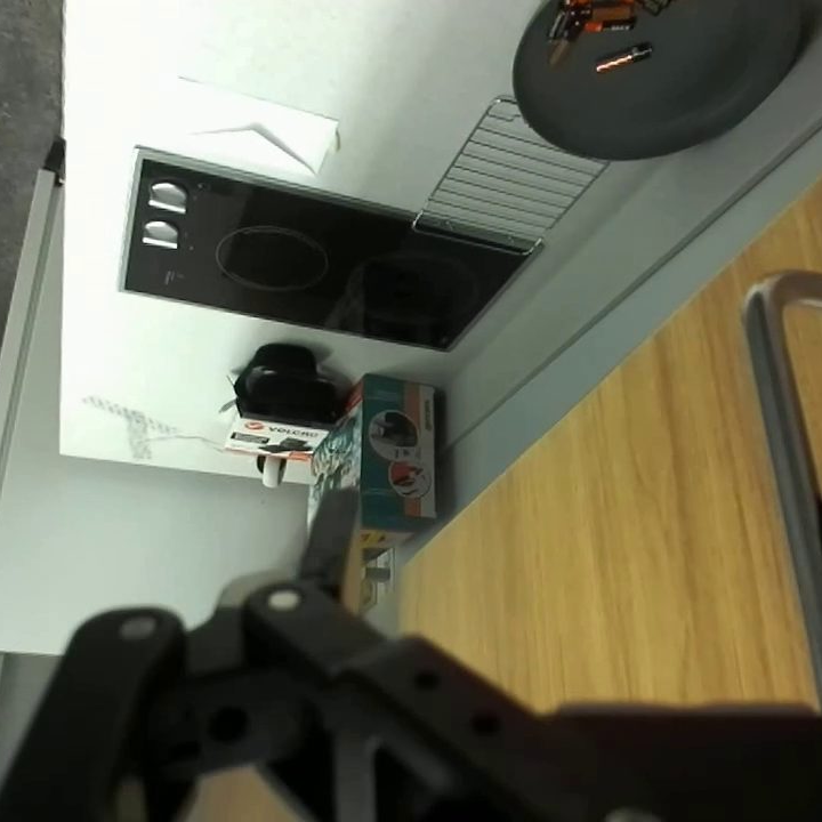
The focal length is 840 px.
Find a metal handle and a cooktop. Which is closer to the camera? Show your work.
Metal handle: at (812, 289), depth: about 18.3 cm
Cooktop: at (255, 247), depth: about 109.3 cm
Compare the depths: 18.3 < 109.3
Closer to the camera: metal handle
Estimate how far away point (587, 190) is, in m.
1.002
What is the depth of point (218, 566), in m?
1.782
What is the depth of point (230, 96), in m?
0.854
